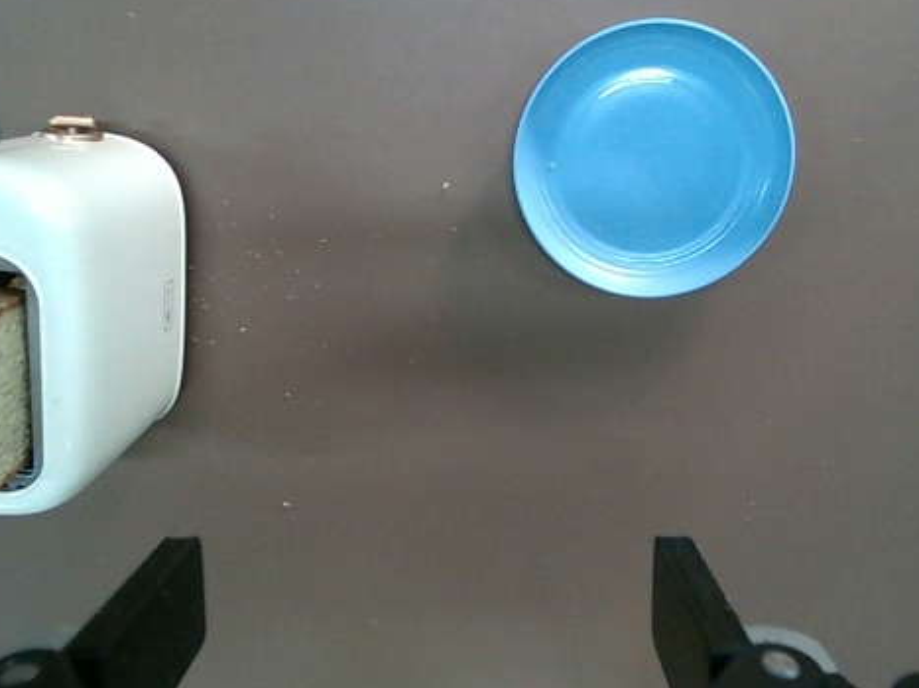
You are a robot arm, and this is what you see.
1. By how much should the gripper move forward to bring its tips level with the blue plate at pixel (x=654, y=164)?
It's 0.406 m.
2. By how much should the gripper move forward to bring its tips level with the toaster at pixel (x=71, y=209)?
It's 0.276 m.
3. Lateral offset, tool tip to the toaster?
That's 0.223 m left.
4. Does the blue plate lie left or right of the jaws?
right
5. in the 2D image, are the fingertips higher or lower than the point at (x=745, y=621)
The fingertips are higher in the 2D image.
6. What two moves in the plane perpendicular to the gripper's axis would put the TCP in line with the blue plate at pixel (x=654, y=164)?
Go 0.138 m right and 0.099 m up.
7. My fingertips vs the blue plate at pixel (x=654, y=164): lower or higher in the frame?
The fingertips are lower in the frame.
